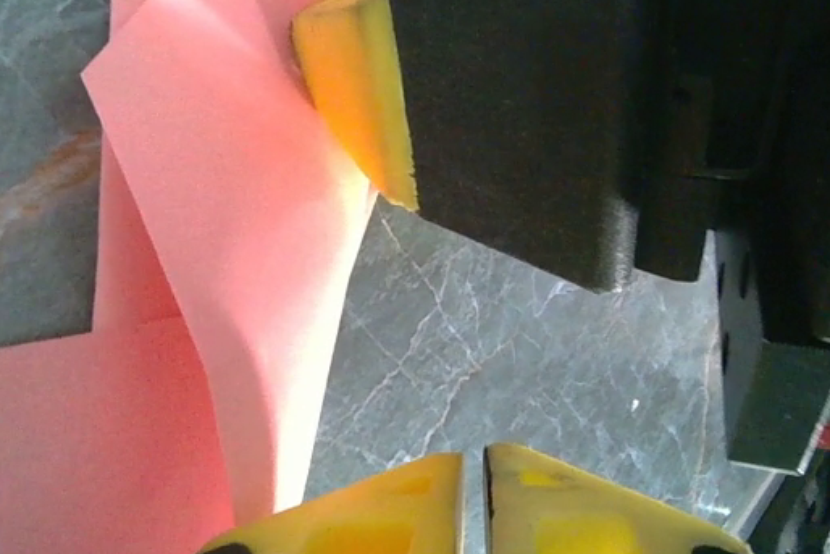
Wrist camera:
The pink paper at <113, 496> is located 55 mm from the end effector's fingertips.
